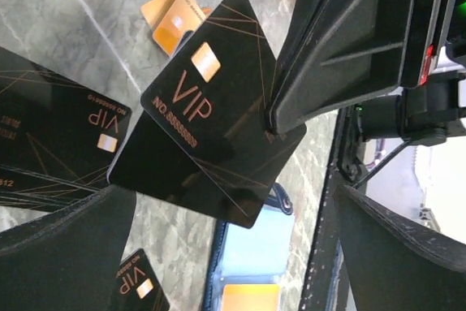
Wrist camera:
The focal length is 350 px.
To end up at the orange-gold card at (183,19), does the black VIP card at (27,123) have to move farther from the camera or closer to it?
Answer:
Farther
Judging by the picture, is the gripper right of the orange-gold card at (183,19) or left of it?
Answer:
Right
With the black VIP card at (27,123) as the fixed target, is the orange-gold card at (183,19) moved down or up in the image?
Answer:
Down
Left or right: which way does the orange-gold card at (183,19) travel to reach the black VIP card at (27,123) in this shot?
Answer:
Left
